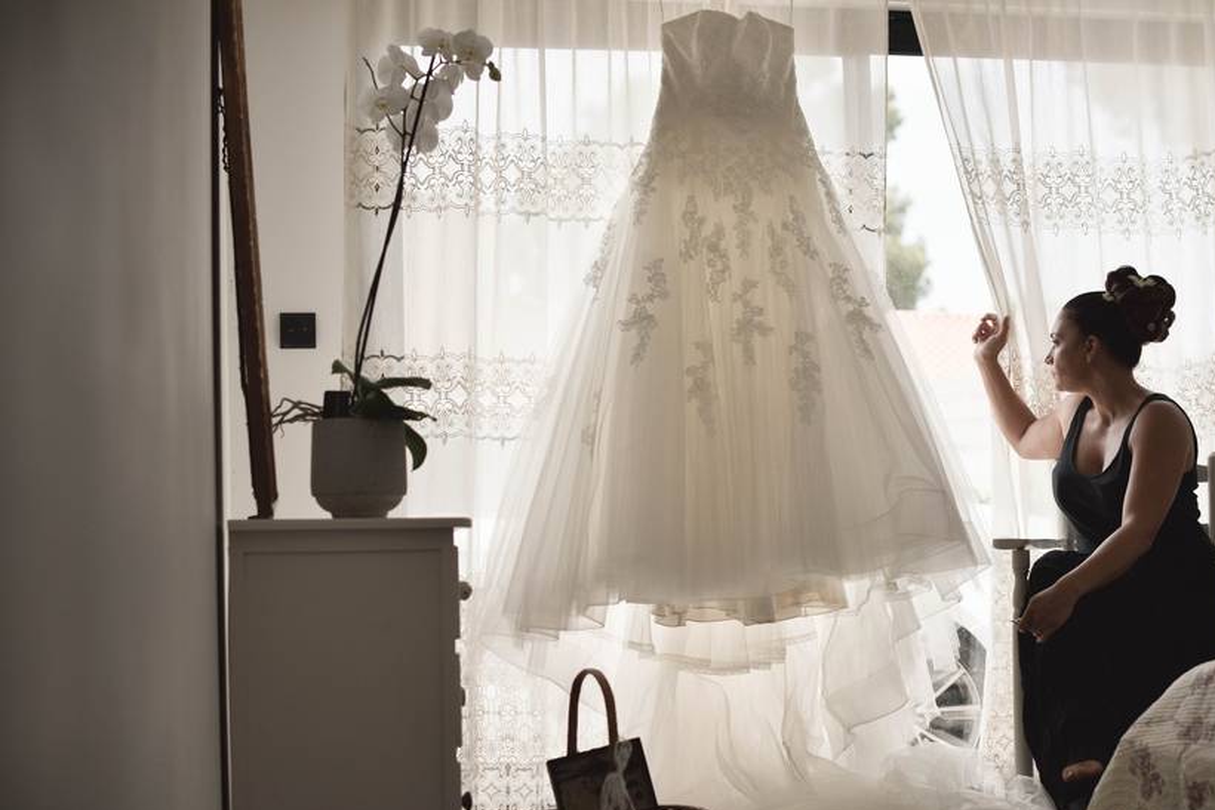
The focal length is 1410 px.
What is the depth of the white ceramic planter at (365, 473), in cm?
243.2
